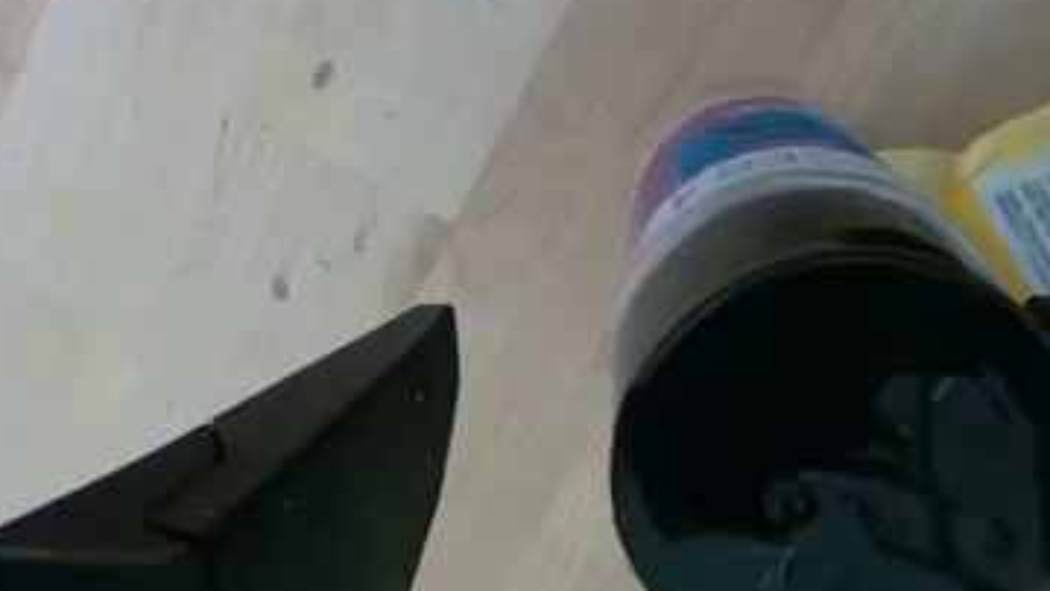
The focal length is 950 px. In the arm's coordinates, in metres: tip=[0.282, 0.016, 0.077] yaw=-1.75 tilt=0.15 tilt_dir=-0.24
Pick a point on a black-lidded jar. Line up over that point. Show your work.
Black-lidded jar: at (826, 396)
Where the gripper would land: (729, 329)
Error right in the image ≈ 0.006 m
Error up in the image ≈ 0.004 m
Image right, in the arm's axes = (cos(yaw), sin(yaw)) = (cos(-1.75), sin(-1.75)) = (-0.178, -0.984)
Image up, in the arm's axes = (-sin(yaw), cos(yaw)) = (0.984, -0.178)
Move = error right · image right + error up · image up = 0.006 · (-0.178, -0.984) + 0.004 · (0.984, -0.178) = (0.003, -0.007) m
New position = tip + move = (0.282, 0.016) + (0.003, -0.007) = (0.285, 0.009) m
Distance to move = √(0.003² + (-0.007)²) = 0.008 m
Lined up before moving (within 0.02 m)? 0.008 < 0.02, so yes
